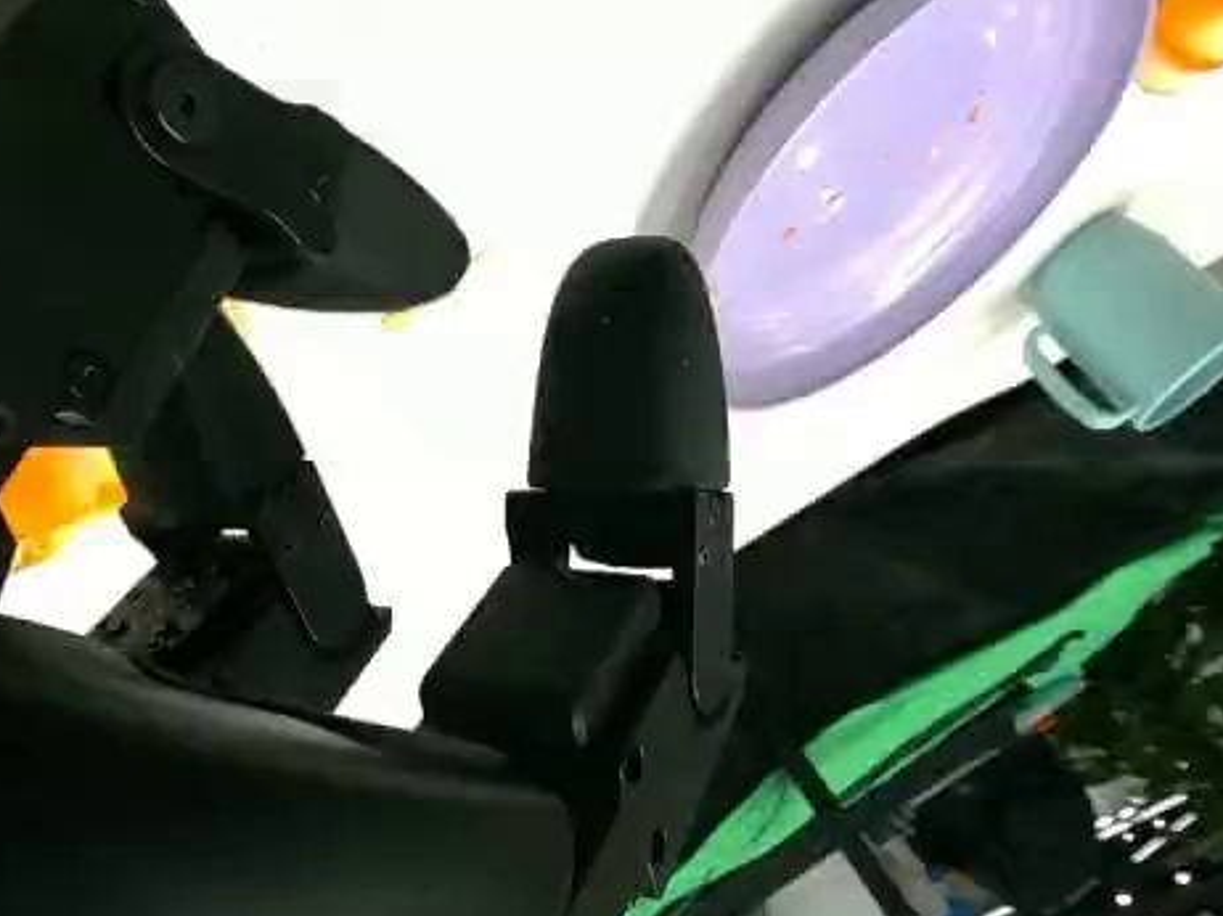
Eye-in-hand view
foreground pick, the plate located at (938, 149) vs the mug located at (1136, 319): plate
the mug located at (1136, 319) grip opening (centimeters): 12
